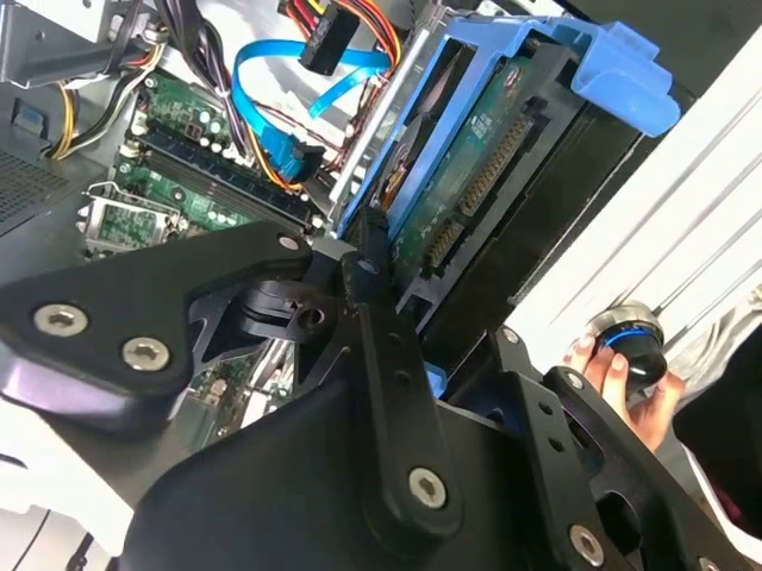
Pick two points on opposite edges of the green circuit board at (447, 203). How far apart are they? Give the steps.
Physical size: about 5.9 cm
Endpoints: (397, 286), (530, 70)
Size in pixels = sqrt((530 - 397)^2 + (286 - 70)^2) = 254 px
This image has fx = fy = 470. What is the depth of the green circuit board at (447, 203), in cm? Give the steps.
Distance = focal length * physical size / size in pixels = 470 * 5.9 / 254 = 10.9 cm
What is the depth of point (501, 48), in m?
0.12
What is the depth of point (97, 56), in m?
0.26
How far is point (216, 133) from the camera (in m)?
0.35
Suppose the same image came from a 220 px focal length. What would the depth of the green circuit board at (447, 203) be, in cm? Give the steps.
Distance = focal length * physical size / size in pixels = 220 * 5.9 / 254 = 5.1 cm
